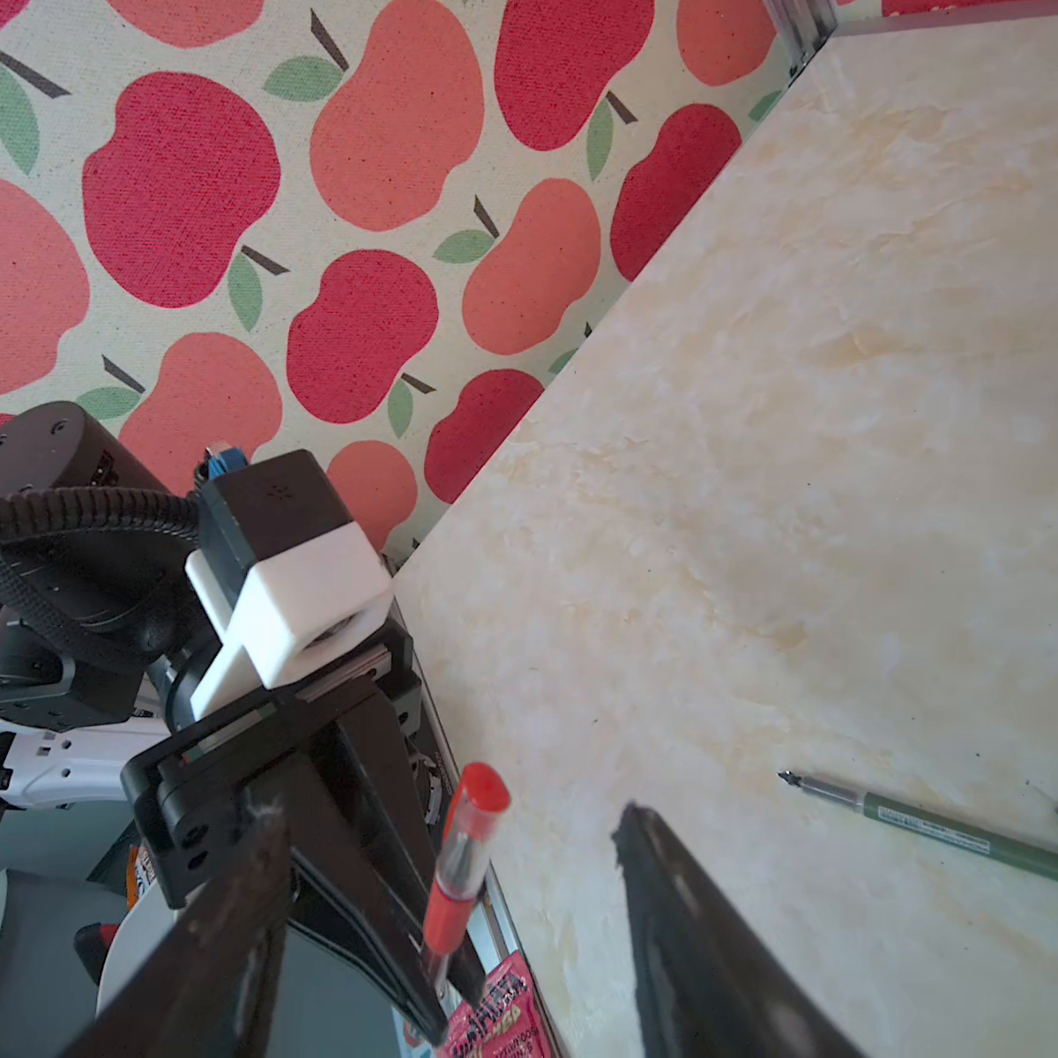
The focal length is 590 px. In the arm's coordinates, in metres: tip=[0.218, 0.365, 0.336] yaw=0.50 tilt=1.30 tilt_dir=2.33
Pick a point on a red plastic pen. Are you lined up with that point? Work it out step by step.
Red plastic pen: at (482, 795)
Spot straight below the gripper: (926, 977)
Error right in the image ≈ -0.004 m
Error up in the image ≈ 0.010 m
Image right, in the arm's axes = (cos(yaw), sin(yaw)) = (cos(0.50), sin(0.50)) = (0.878, 0.479)
Image up, in the arm's axes = (-sin(yaw), cos(yaw)) = (-0.479, 0.878)
Move = error right · image right + error up · image up = -0.004 · (0.878, 0.479) + 0.010 · (-0.479, 0.878) = (-0.008, 0.007) m
Goal = tip + move = (0.218, 0.365) + (-0.008, 0.007) = (0.210, 0.372) m
Distance to move = √((-0.008)² + 0.007²) = 0.011 m
Lined up (within 0.02 m)? 0.011 < 0.02, so yes
